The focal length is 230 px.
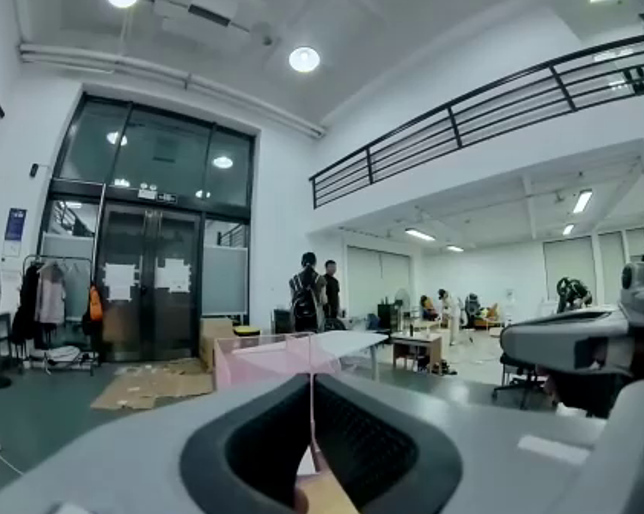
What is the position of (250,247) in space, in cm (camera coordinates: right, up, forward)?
(-132.1, 18.7, 412.7)

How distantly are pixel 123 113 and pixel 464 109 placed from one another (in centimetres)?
543.4

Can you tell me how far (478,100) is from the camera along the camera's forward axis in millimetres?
2454

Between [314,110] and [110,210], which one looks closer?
[110,210]

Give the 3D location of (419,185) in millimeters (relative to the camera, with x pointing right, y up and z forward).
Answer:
(1320, 958, 2943)

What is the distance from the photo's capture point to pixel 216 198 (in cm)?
393.2

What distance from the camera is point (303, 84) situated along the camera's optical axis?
3.990 meters

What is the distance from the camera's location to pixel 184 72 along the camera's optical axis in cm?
295.6

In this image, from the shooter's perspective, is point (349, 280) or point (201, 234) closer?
point (201, 234)

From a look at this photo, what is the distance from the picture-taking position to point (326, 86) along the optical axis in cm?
405.3

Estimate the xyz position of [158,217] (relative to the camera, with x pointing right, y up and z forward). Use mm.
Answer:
(-2612, 643, 3192)

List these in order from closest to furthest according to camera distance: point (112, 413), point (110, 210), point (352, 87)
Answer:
point (112, 413)
point (110, 210)
point (352, 87)

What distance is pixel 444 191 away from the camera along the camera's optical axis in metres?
2.742

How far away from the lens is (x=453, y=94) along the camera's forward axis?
2.726 meters

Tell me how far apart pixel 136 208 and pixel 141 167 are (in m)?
0.755

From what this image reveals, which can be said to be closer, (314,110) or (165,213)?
(165,213)

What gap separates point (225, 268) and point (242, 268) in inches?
12.51

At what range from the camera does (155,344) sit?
291.3 centimetres

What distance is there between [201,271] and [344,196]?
9.191ft

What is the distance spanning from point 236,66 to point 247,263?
366.8 centimetres

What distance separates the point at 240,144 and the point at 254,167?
0.655m

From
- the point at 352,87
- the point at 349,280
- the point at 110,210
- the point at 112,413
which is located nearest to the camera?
the point at 112,413

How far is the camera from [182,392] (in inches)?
78.25
